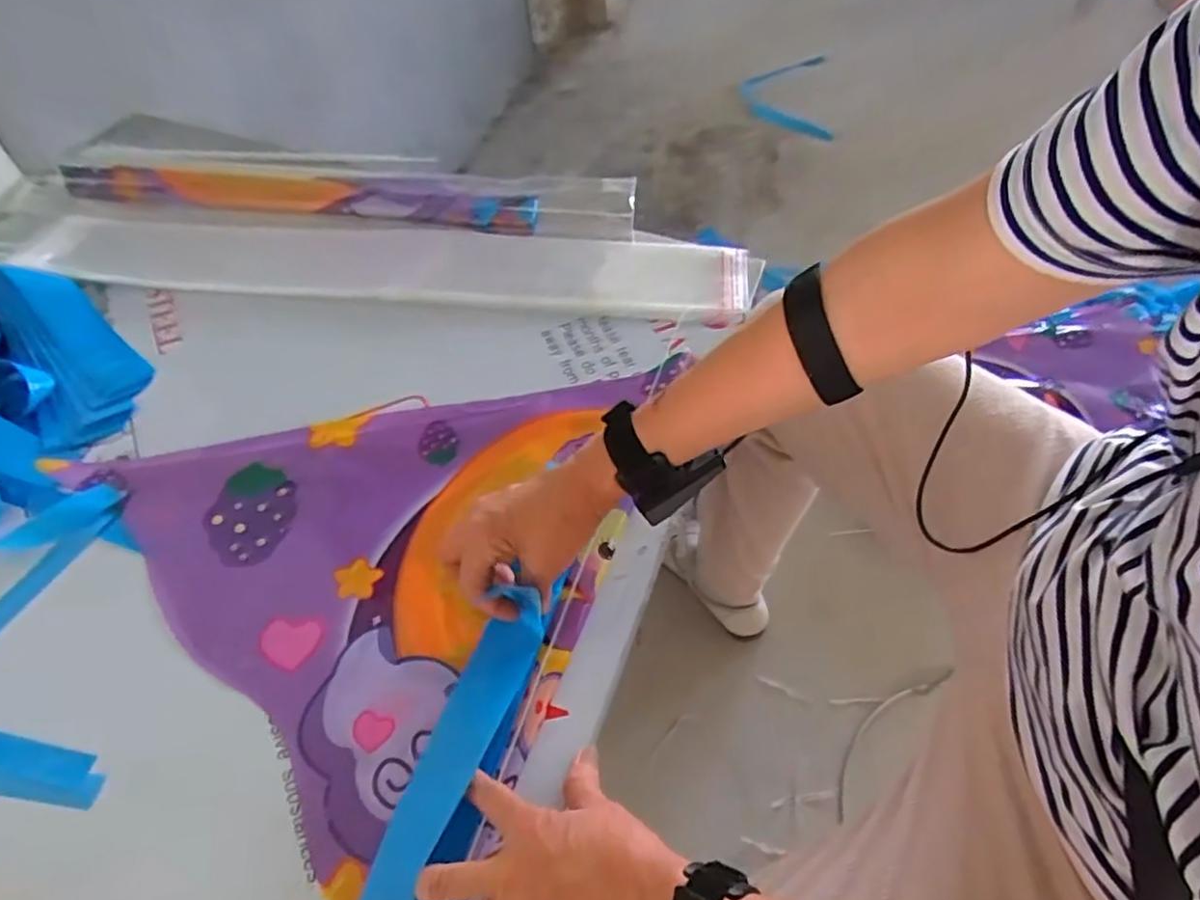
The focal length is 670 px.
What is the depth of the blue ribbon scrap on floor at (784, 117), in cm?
154.8
